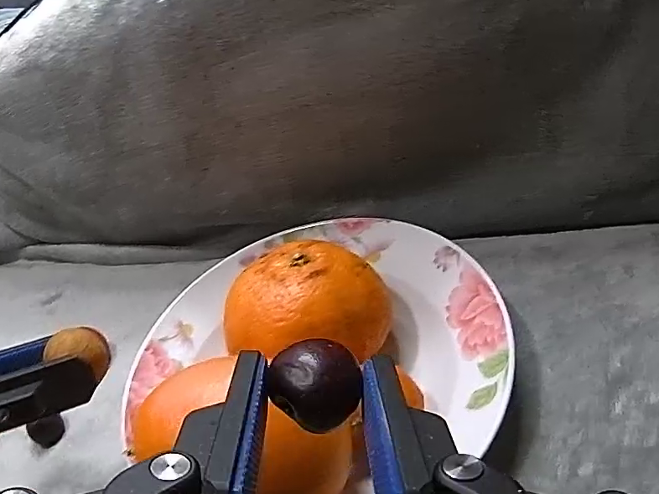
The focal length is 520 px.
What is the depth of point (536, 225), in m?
0.262
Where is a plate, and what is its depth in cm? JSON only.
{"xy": [452, 338], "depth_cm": 21.4}
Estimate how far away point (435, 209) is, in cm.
27.7
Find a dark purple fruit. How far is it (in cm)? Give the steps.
Position in the image: (312, 376)
Edge pixels: (282, 352), (352, 412)
Size in the image = √((352 − 282)² + (412 − 352)²) = 92 px
True size ≈ 2.3 cm
Distance from the camera = focal length × true size ÷ size in the image = 520 × 2.3 ÷ 92 = 13.0 cm
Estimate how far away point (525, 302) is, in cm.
23.3
